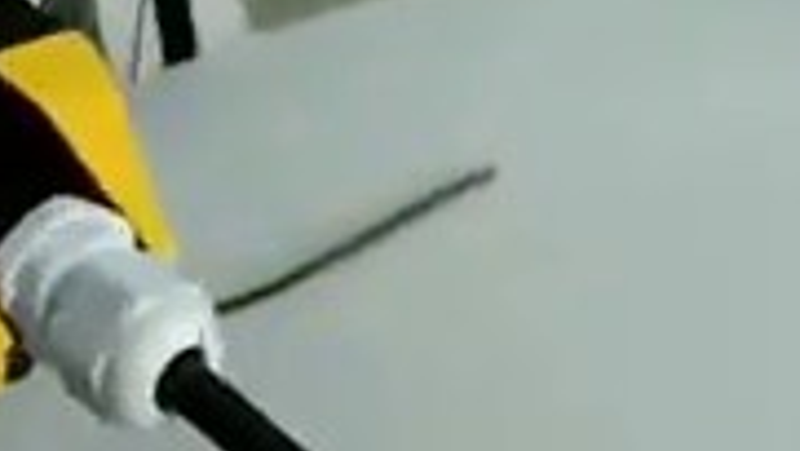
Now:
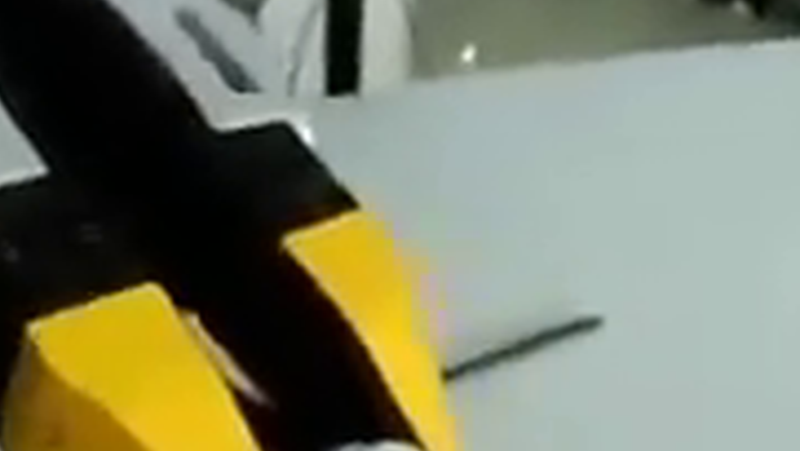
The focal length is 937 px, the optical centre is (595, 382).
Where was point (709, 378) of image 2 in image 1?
[565, 240]
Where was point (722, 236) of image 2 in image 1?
[563, 114]
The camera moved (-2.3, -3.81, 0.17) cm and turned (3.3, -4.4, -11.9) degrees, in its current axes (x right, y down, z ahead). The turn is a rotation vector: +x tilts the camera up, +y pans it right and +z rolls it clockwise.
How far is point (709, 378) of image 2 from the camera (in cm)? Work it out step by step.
In image 1: (565, 240)
Lens distortion: small
With the camera's turn undone = (565, 240) rotated by (-3.3, 4.4, 11.9) degrees = (661, 299)
Disparity in y = 299 − 378 = -79 px
Pixels from centre = 299 − 382 = -83 px
Depth = (focal length × move down − pixels from centre × move ahead) ÷ disparity = (937 × (-3.81) − (-83) × 0.17) ÷ (-79) = (-3569.97 − (-14.11)) ÷ (-79) = -3555.86 ÷ (-79) = 45.0 cm
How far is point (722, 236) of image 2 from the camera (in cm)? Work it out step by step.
In image 1: (563, 114)
Lens distortion: too large to triangulate
Depth ≈ 55.1 cm
